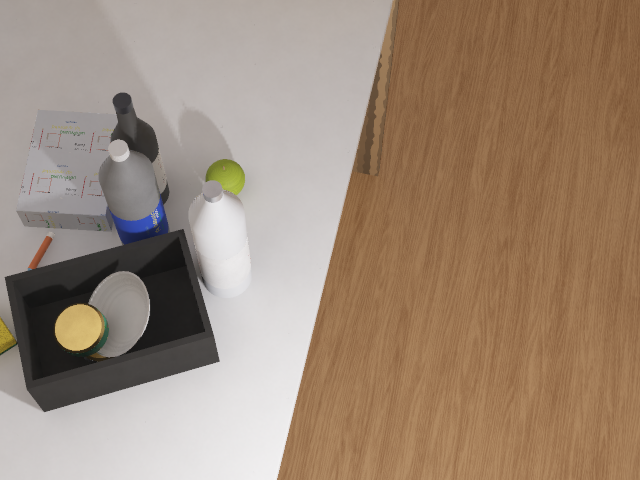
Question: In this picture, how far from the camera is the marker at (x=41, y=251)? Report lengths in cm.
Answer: 185 centimetres

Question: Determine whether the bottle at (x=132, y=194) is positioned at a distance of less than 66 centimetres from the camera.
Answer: no

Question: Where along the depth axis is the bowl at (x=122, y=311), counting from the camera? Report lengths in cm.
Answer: 175 centimetres

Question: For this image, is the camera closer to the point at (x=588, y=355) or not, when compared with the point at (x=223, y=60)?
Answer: no

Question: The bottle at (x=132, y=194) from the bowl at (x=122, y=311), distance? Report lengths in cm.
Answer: 22 centimetres

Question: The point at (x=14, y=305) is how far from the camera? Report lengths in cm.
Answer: 169 centimetres

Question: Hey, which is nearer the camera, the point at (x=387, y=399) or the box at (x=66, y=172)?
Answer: the box at (x=66, y=172)

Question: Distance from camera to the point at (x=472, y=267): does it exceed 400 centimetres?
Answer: no

